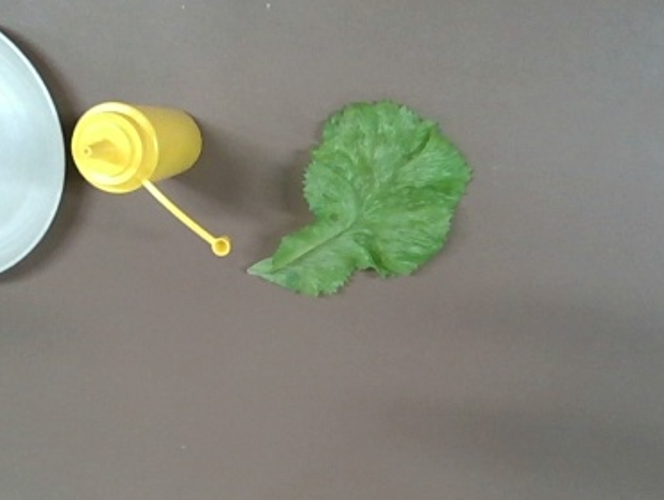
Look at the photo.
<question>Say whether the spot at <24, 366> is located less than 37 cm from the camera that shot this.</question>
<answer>no</answer>
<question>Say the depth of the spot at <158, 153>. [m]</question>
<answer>0.382 m</answer>
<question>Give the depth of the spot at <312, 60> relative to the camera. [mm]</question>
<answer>498 mm</answer>
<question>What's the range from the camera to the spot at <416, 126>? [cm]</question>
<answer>50.4 cm</answer>
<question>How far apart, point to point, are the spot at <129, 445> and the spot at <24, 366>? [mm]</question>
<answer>108 mm</answer>
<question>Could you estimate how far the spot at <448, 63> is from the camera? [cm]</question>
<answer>49.9 cm</answer>
